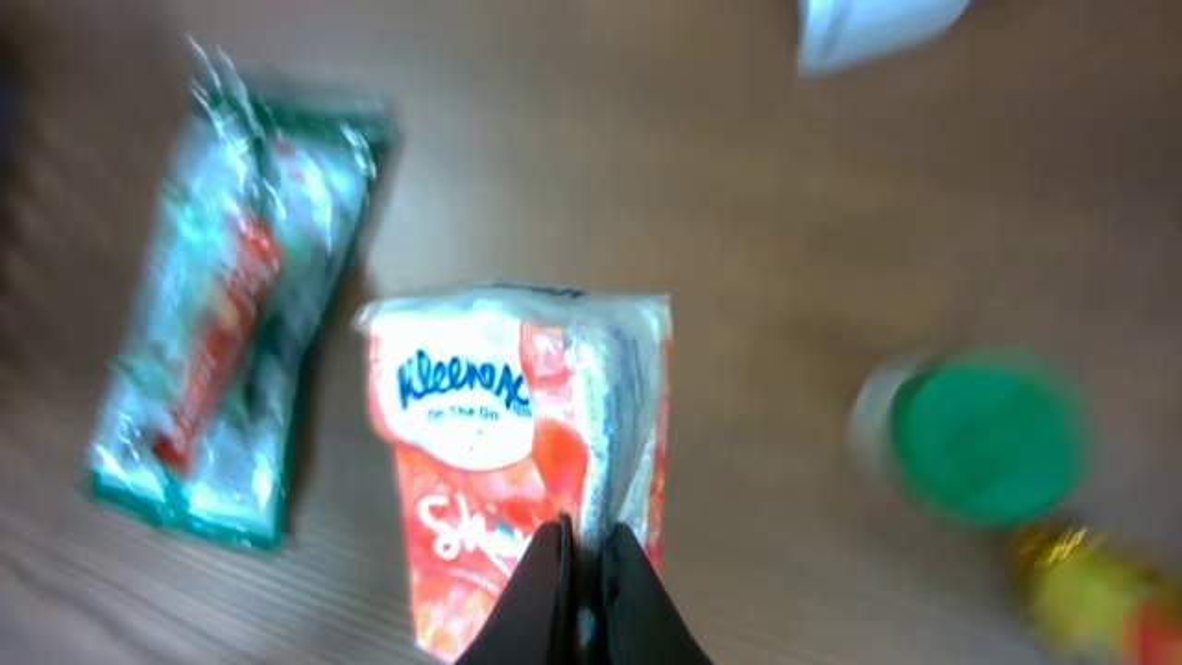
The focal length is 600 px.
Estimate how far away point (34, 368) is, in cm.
42.1
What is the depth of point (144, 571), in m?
0.40
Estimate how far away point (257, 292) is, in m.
0.36
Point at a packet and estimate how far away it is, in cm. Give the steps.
Location: (281, 148)
Edges: (175, 527), (295, 89)
Apparent size = sqrt((295 - 175)**2 + (527 - 89)**2) = 454 px
Real size ~ 29.2 cm
Depth = focal length * real size / apparent size = 600 * 29.2 / 454 = 38.6 cm
